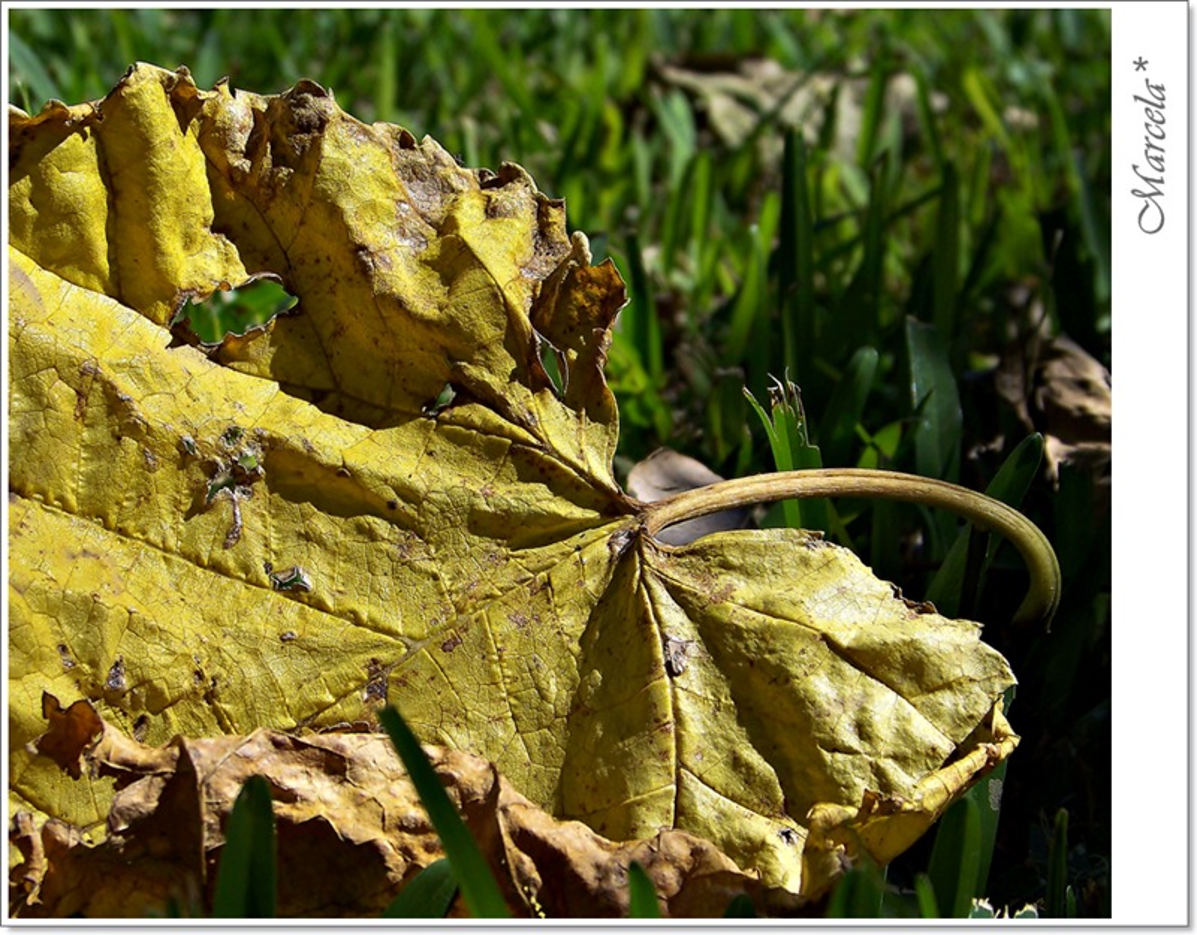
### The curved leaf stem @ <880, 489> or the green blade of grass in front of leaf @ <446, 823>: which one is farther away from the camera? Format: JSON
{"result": "curved leaf stem"}

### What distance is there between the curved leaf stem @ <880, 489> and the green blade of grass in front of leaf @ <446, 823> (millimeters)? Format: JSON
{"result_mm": 76}

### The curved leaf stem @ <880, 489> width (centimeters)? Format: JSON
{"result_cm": 0.4}

